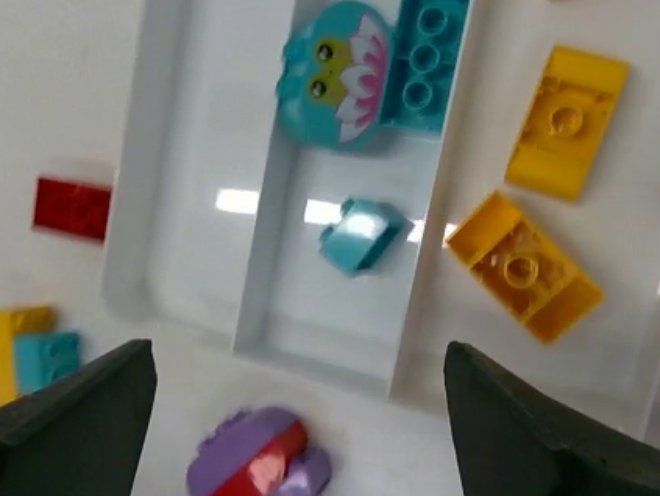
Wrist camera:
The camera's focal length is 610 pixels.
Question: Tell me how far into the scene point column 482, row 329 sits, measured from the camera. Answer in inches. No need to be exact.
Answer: It's 11 inches away.

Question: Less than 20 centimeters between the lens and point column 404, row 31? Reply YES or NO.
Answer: NO

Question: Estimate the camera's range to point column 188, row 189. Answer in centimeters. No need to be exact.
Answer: Looks like 34 centimeters.

